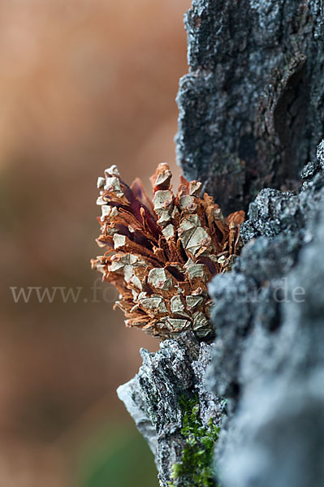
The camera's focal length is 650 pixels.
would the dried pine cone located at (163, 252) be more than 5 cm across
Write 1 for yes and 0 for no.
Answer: 0
